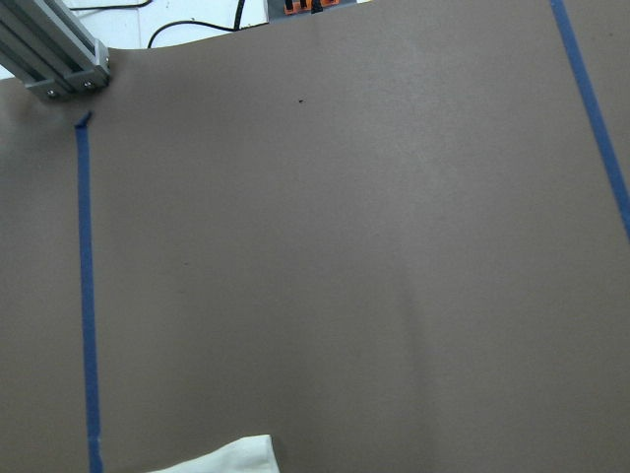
How far does pixel (495, 156) lie from the point of view of this shot? In centimetres, please. Tell me briefly. The distance between the lens and pixel (495, 156) is 34.1 cm.
how far away is pixel (63, 112) from the camera in this shot
In centimetres, please. Tell me briefly. From the viewpoint of this photo, pixel (63, 112) is 38.9 cm away.
Range to pixel (339, 200)? In centimetres, please. Tell me briefly. Seen from the camera, pixel (339, 200) lies at a depth of 34.6 cm.
Camera distance of pixel (165, 306)? In centimetres, please. Tell me briefly. From the viewpoint of this photo, pixel (165, 306) is 34.0 cm away.
Along the viewing direction, how far away is pixel (324, 133)? In centimetres, please. Tell me briefly. The z-distance from the camera to pixel (324, 133) is 36.0 cm.
Give the depth of pixel (362, 184) relative to the camera. In centimetres, please. Tell me briefly. Pixel (362, 184) lies at roughly 34.7 cm from the camera.
